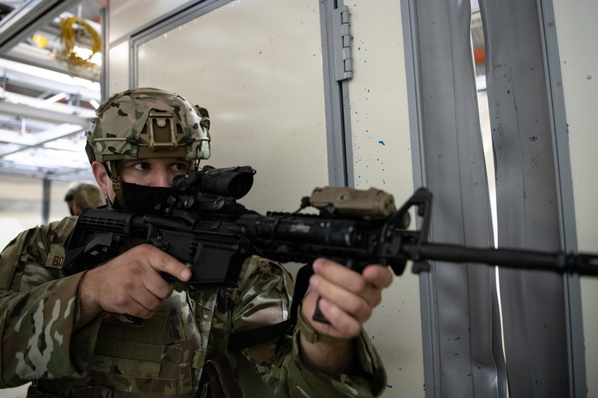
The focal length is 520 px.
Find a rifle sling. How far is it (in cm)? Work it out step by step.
Position in the image: (275, 327)
Edge pixels: (231, 350), (312, 269)
Span in pixels = √((312 - 231)² + (350 - 269)²) = 115 px
True span ≈ 20.3 cm
Depth = focal length · true span / span in pixels = 520 · 20.3 / 115 = 91.8 cm
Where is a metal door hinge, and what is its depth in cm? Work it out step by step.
Position in the image: (342, 43)
Edge pixels: (340, 6), (343, 79)
Span in pixels = √((343 - 340)² + (79 - 6)²) = 73 px
True span ≈ 13.8 cm
Depth = focal length · true span / span in pixels = 520 · 13.8 / 73 = 98.3 cm
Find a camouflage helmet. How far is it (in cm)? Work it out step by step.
Position in the image: (147, 127)
Edge pixels: (85, 132), (208, 126)
Span in pixels = √((208 - 85)² + (132 - 126)²) = 123 px
True span ≈ 24.2 cm
Depth = focal length · true span / span in pixels = 520 · 24.2 / 123 = 102.3 cm
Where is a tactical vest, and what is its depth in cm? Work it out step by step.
Position in the image: (140, 357)
Edge pixels: (27, 395), (210, 319)
Span in pixels = √((210 - 27)² + (395 - 319)²) = 198 px
True span ≈ 36.6 cm
Depth = focal length · true span / span in pixels = 520 · 36.6 / 198 = 96.1 cm
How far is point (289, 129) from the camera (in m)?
1.067
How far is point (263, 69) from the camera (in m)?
1.115
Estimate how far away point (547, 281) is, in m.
0.789
